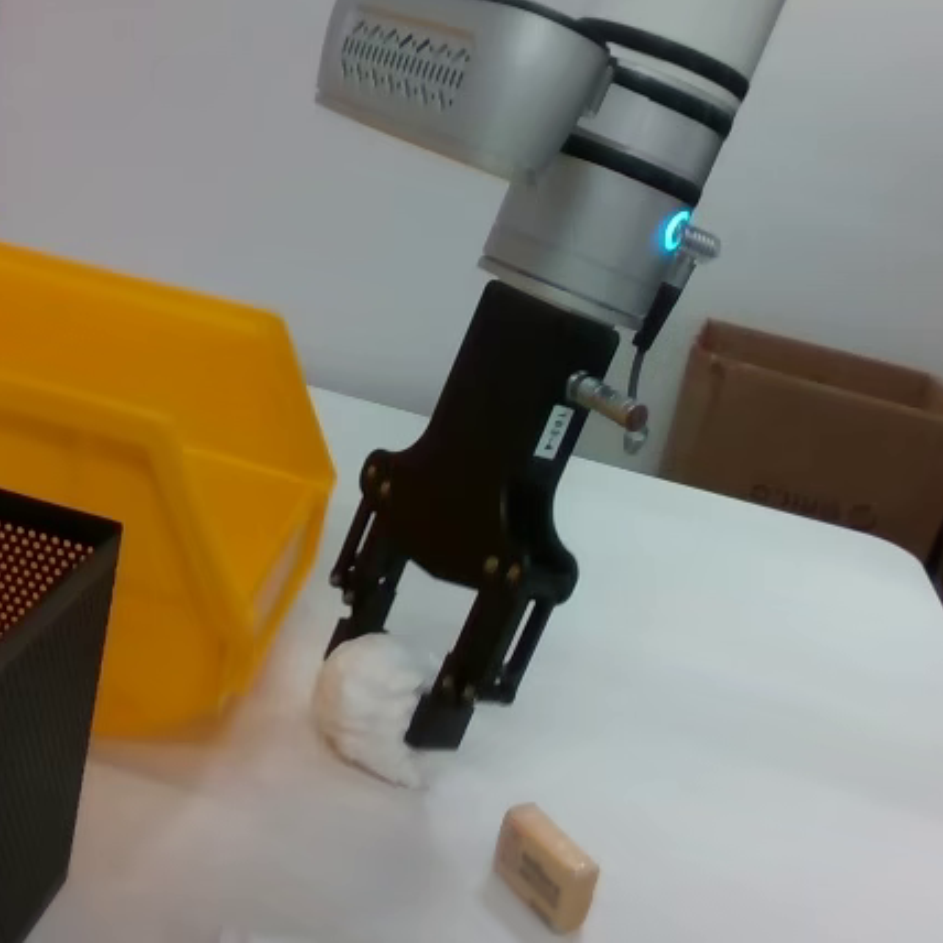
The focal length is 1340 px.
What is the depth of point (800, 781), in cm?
52.3
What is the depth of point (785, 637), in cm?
64.0
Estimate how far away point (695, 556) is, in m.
0.710
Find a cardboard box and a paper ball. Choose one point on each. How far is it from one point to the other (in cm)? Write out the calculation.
Cardboard box: at (811, 437), depth: about 255.5 cm
Paper ball: at (360, 714), depth: about 45.7 cm
Offset across the image: about 82.8 cm
Depth offset = 255.5 - 45.7 = 209.8 cm
Distance = sqrt(offset across the image^2 + depth offset^2) = sqrt(82.8^2 + 209.8^2) = 225.5 cm
